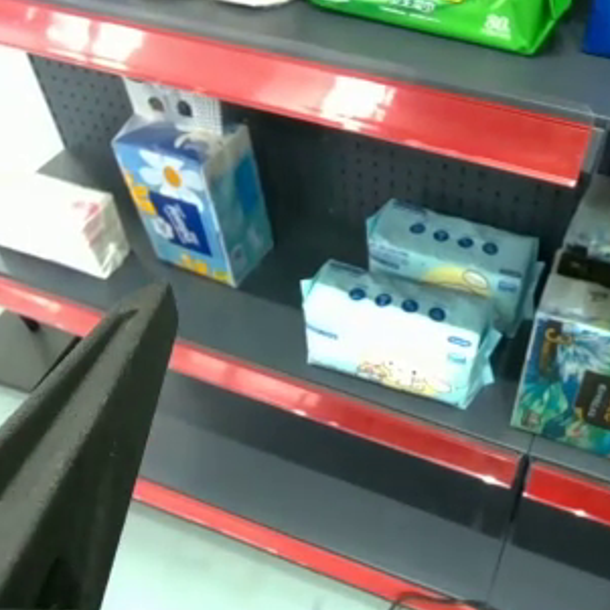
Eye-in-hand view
(1) Which lies at a shorter distance from the camera: the teal patterned box at (608, 343) or the blue box at (189, 169)?
A. the teal patterned box B. the blue box
Solution: A.
(2) Give your best guess for how wide the blue box at (189, 169) is.
A. 0.32 metres B. 0.15 metres
Solution: B.
